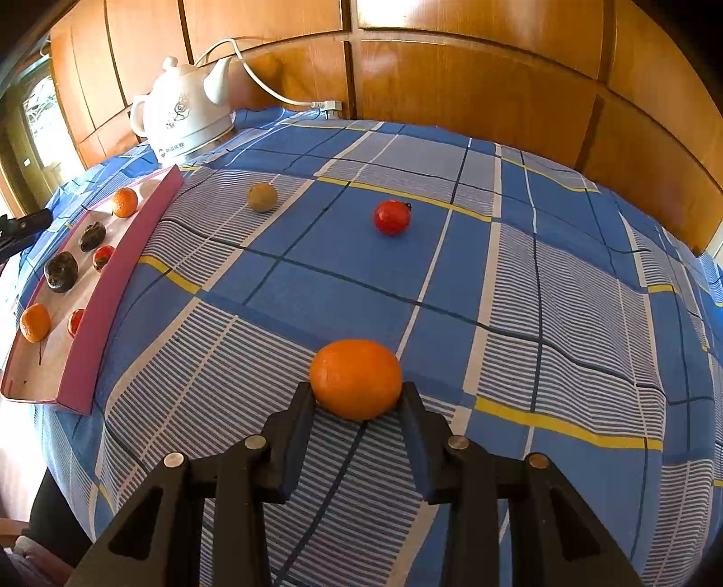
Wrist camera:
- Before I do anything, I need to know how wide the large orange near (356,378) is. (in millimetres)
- 39 millimetres wide.
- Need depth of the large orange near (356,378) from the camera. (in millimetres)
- Estimated at 106 millimetres.
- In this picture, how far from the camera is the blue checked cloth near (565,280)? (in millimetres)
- 164 millimetres, roughly.
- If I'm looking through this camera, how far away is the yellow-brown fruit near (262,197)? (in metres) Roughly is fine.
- Roughly 0.20 metres from the viewpoint.
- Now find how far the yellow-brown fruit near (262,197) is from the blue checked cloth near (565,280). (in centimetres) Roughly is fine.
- Roughly 25 centimetres.
